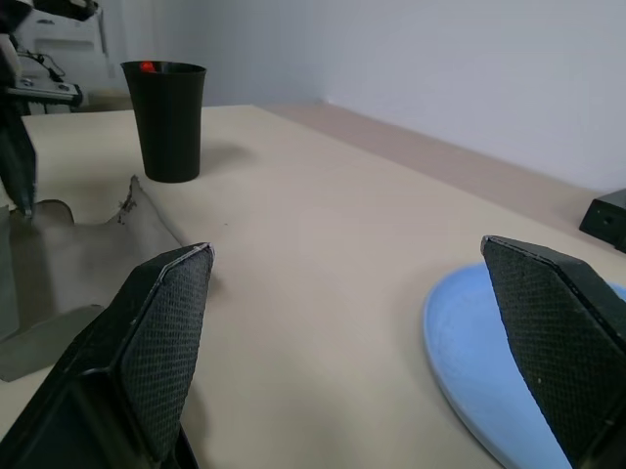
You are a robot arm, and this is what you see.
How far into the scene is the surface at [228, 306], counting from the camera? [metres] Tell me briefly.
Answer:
The surface at [228, 306] has a depth from the camera of 0.262 m.
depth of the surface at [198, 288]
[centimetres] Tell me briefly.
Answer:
From the lens, the surface at [198, 288] is about 8.9 cm away.
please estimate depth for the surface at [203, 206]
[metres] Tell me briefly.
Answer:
The surface at [203, 206] lies at roughly 0.392 m from the camera.
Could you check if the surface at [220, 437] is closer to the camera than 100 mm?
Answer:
No
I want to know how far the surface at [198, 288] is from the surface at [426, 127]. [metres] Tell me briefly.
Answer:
The real-world distance between the surface at [198, 288] and the surface at [426, 127] is approximately 0.694 m.
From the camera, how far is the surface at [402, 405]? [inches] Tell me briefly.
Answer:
The camera is separated from the surface at [402, 405] by 8.1 in.
